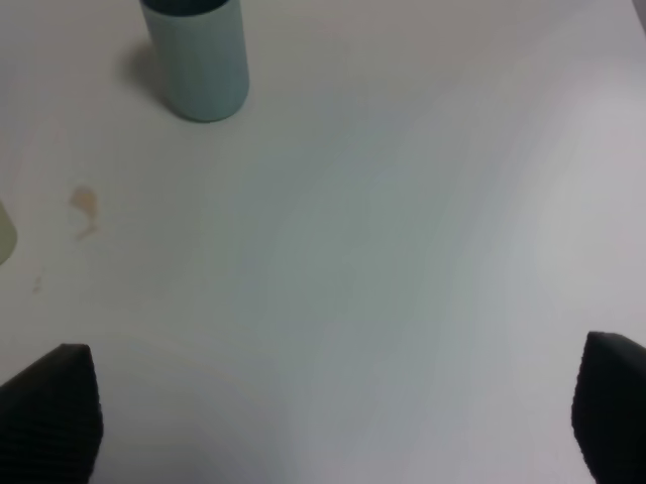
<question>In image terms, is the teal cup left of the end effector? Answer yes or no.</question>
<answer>yes</answer>
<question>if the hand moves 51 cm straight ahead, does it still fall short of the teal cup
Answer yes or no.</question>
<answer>no</answer>
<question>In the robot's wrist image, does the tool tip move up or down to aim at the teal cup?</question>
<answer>up</answer>
